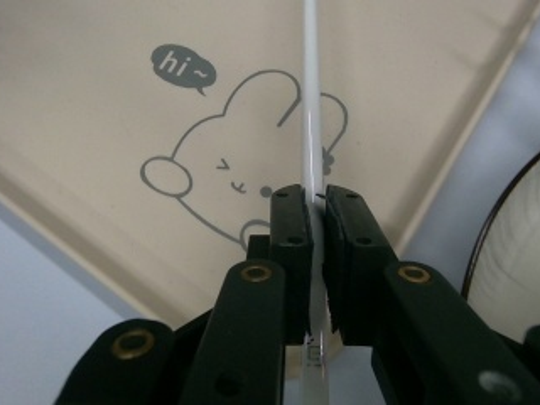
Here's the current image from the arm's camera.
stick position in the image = x=311, y=102
